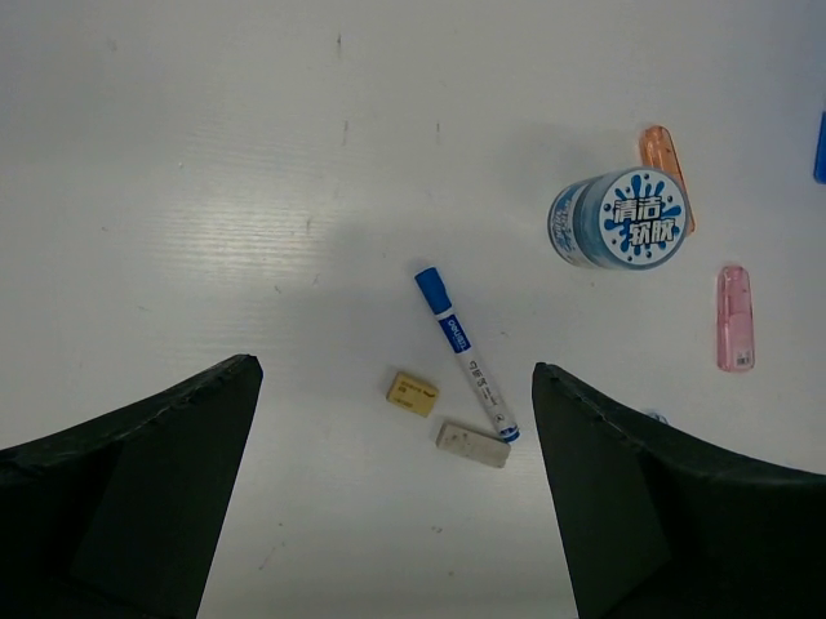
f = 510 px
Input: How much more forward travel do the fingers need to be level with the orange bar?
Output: 24.9cm ahead.
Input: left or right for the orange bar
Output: Right for the orange bar.
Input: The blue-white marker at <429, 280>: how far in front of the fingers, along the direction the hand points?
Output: 16.2cm.
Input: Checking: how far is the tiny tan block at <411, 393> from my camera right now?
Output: Its depth is about 36.3cm.
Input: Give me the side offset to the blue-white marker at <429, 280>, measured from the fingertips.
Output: Looks like 1.6cm to the right.
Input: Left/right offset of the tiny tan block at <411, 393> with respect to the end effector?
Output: Something like 0.4cm to the right.
